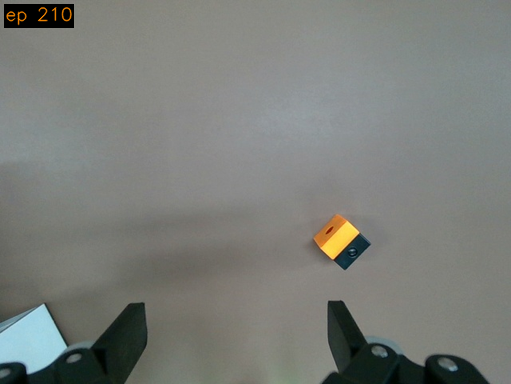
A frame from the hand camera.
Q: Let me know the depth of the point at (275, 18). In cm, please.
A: I'd estimate 58.9 centimetres.
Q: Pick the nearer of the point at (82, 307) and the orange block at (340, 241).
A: Pretty sure it's the orange block at (340, 241).
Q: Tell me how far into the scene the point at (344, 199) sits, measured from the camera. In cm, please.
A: Estimated at 63.3 centimetres.
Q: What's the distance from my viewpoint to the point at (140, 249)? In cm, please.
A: Close to 64.2 centimetres.
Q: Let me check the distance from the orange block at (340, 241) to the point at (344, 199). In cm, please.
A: Roughly 10.3 centimetres in a straight line.
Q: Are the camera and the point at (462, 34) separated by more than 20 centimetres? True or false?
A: true
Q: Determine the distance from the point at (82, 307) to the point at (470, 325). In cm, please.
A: About 84.2 centimetres apart.
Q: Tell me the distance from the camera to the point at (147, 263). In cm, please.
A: Estimated at 64.5 centimetres.
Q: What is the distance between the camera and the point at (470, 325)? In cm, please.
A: The point at (470, 325) sits about 67.0 centimetres away.
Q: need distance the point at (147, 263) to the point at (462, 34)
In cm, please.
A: It comes to 77.6 centimetres.
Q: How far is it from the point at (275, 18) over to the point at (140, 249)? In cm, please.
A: Somewhere around 53.4 centimetres.
